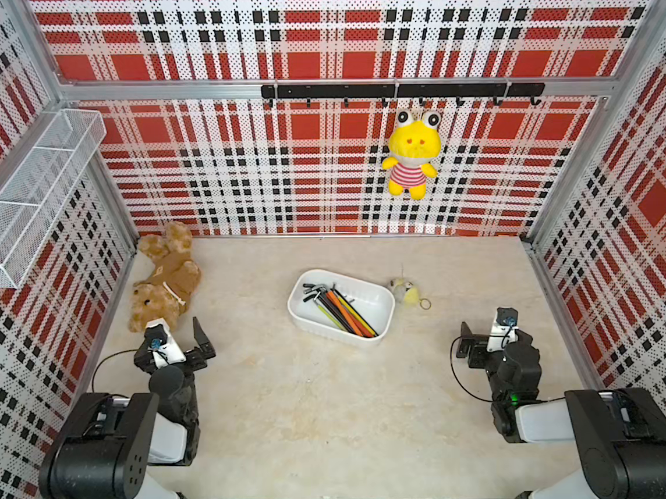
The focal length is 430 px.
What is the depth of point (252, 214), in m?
1.250
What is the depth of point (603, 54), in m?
0.881
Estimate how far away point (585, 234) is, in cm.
106.6
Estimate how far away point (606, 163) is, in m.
0.987
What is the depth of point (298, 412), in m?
0.913
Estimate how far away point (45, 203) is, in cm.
71.6
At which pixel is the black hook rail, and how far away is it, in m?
(383, 91), 0.905 m
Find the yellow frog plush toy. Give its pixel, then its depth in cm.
(414, 141), 93.0 cm
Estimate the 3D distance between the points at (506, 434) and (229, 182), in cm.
87.9
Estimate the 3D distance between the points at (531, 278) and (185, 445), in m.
0.965
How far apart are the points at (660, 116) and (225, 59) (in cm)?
87.0
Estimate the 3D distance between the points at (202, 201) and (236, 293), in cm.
29.2
